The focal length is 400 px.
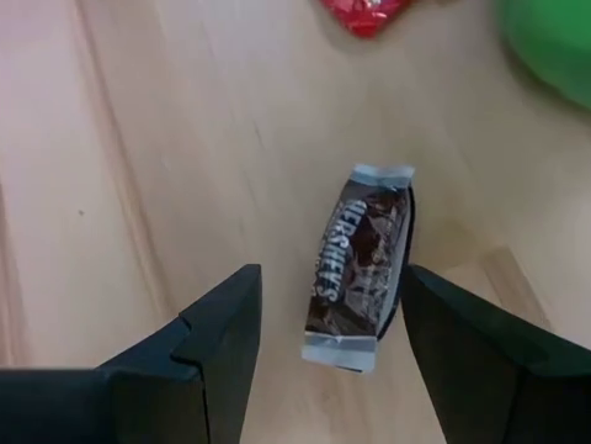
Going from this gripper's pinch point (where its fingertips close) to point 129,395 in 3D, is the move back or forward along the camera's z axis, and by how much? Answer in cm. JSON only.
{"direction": "back", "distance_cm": 7.1}

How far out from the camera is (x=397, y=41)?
0.536 ft

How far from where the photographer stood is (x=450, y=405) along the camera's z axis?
0.082 meters

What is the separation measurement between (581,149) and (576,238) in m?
0.033

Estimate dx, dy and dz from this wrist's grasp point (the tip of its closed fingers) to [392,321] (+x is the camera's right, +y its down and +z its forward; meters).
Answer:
(0.020, 0.016, 0.029)

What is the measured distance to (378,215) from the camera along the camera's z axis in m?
0.133

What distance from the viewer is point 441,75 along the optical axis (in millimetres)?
157

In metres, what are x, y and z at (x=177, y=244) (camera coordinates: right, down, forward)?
(-0.045, 0.009, 0.156)

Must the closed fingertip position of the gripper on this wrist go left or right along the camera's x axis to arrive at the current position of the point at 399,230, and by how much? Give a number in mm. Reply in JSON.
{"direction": "right", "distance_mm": 22}

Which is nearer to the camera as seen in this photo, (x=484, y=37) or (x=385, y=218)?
(x=385, y=218)

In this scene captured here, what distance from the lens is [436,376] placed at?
0.088 metres

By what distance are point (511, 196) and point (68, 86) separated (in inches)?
7.52

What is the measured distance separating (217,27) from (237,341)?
0.149 m

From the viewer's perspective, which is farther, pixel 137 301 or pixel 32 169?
pixel 32 169

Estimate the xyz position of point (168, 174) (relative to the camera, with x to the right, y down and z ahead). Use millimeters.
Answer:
(-51, -19, 164)

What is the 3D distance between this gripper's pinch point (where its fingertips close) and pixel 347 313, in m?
0.020

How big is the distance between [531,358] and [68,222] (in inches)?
6.57

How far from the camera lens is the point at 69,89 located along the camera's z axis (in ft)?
0.592

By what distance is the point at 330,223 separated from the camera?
13.7 centimetres

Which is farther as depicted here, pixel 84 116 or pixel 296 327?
pixel 84 116

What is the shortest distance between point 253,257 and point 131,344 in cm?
5.5

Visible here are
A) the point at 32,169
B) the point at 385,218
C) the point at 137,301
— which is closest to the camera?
the point at 385,218

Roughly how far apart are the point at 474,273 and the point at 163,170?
4.93 inches

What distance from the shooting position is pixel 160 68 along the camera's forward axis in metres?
0.176

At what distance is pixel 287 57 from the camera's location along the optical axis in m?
0.169

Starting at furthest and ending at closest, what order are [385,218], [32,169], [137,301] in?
[32,169]
[137,301]
[385,218]

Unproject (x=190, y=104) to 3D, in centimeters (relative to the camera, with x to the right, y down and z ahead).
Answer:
(-4.4, -5.0, 17.0)
